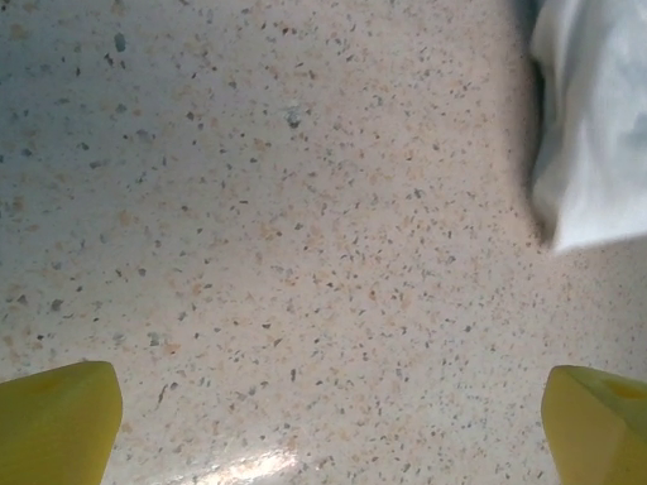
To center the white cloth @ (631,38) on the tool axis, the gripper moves 15.1 cm to the right and 3.8 cm up.
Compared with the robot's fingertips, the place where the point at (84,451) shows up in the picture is lower.
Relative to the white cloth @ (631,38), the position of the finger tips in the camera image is lower.
